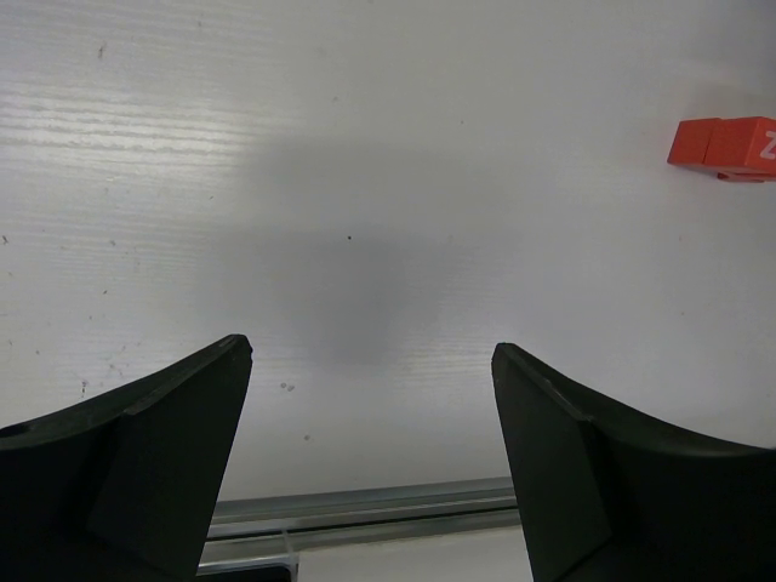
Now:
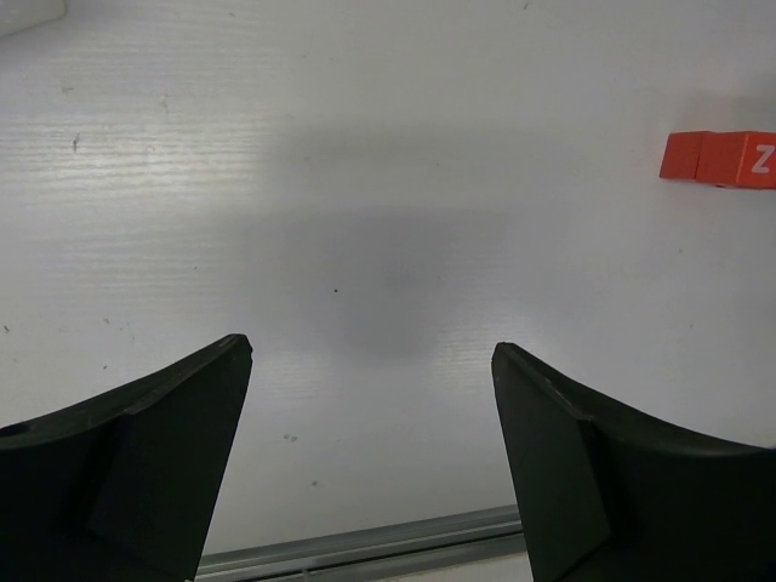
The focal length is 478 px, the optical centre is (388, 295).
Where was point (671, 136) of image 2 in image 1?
[681, 123]
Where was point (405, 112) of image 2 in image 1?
[435, 65]
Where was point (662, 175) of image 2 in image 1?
[670, 160]
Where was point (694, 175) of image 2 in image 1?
[702, 160]
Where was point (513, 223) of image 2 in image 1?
[527, 191]
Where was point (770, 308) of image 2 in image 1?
[755, 305]
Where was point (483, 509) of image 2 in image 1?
[470, 481]
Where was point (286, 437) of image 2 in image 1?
[283, 386]
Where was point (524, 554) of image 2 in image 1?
[506, 531]
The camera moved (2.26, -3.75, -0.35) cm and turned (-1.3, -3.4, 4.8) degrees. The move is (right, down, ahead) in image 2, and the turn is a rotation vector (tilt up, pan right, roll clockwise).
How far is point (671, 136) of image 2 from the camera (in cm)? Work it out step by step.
Match in image 1: (681, 123)
Lens distortion: small
Corrected for the turn = (681, 123) rotated by (1.3, 3.4, -4.8) degrees = (708, 77)
Disparity in y = 77 - 136 = -59 px
Pixels from centre = 77 - 295 = -218 px
Depth = (focal length × move down - pixels from centre × move ahead) / disparity = (478 × (-3.75) - (-218) × (-0.35)) / (-59) = (-1792.5 - 76.3) / (-59) = -1868.8 / (-59) = 31.7 cm
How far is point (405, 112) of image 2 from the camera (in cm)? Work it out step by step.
Match in image 1: (435, 65)
Lens distortion: small
Corrected for the turn = (435, 65) rotated by (1.3, 3.4, -4.8) degrees = (444, 46)
Disparity in y = 46 - 112 = -66 px
Pixels from centre = 46 - 295 = -249 px
Depth = (focal length × move down - pixels from centre × move ahead) / disparity = (478 × (-3.75) - (-249) × (-0.35)) / (-66) = (-1792.5 - 87.15) / (-66) = -1879.65 / (-66) = 28.5 cm
